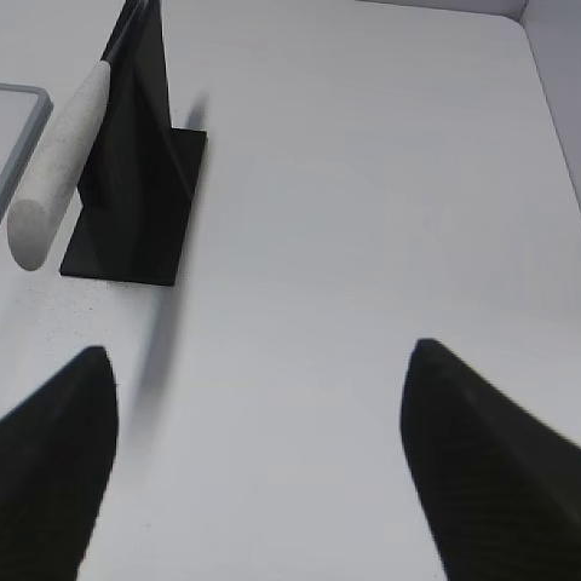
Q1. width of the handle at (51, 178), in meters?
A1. about 0.021 m

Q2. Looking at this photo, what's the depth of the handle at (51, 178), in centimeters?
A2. about 25.4 cm

